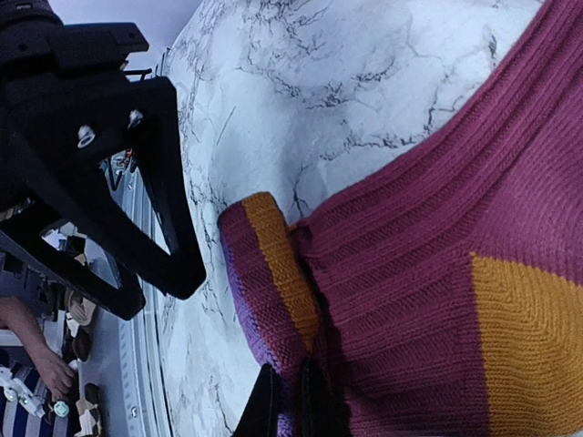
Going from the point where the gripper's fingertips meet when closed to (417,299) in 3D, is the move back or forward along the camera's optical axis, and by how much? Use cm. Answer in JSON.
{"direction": "back", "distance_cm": 2.0}

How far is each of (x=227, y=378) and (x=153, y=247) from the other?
3.19 inches

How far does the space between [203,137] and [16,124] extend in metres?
0.179

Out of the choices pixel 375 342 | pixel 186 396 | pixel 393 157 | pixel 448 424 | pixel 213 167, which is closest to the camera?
pixel 448 424

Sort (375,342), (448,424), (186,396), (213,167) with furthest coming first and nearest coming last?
(213,167) → (186,396) → (375,342) → (448,424)

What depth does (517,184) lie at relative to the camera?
0.060m

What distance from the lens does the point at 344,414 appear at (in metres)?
0.082

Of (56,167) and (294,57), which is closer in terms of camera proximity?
(56,167)

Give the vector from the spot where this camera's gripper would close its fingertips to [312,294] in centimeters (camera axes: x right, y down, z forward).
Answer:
(0.8, -2.7, 0.5)

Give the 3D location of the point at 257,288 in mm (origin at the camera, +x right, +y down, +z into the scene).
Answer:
(-8, 22, 95)

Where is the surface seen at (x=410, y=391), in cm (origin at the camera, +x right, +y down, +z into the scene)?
(3.3, 4.5, 6.8)

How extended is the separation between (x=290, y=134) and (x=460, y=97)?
82mm

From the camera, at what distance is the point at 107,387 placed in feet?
1.019

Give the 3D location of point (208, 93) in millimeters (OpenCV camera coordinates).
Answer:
(-66, -108, 255)

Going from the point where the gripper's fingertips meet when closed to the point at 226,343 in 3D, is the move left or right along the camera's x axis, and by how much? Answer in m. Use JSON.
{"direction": "left", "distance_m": 0.029}

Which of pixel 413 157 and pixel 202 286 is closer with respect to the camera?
pixel 413 157

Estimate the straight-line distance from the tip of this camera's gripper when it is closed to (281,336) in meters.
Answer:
0.019

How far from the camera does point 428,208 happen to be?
7.8 centimetres

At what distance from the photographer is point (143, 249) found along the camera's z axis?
9.2cm

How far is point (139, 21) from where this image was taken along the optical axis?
495 millimetres

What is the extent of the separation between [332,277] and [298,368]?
0.098 ft

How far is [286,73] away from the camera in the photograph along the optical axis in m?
0.166

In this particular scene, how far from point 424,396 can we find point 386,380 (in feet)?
0.039

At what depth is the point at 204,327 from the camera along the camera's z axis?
0.162m

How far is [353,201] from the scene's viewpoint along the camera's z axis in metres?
0.098

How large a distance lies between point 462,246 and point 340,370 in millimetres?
50

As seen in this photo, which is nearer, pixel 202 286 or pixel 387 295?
pixel 387 295
